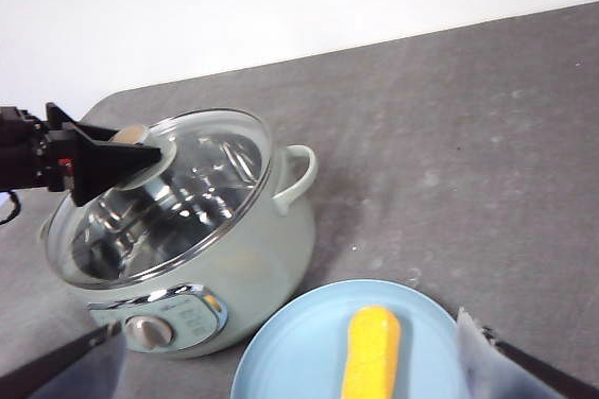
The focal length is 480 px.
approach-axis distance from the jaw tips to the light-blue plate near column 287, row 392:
22.1 centimeters
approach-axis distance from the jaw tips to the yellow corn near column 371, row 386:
17.5 centimeters
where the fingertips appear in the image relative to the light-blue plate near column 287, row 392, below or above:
Above
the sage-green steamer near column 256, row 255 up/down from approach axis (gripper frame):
8.6 centimeters down
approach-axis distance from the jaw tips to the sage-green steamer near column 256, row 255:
26.1 centimeters
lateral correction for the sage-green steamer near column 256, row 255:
Left
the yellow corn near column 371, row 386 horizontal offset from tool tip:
5.6 centimeters to the right
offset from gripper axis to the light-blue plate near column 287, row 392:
0.6 centimeters to the left, 19.7 centimeters down
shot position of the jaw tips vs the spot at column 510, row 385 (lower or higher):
Higher
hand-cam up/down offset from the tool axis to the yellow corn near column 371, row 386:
15.5 centimeters down
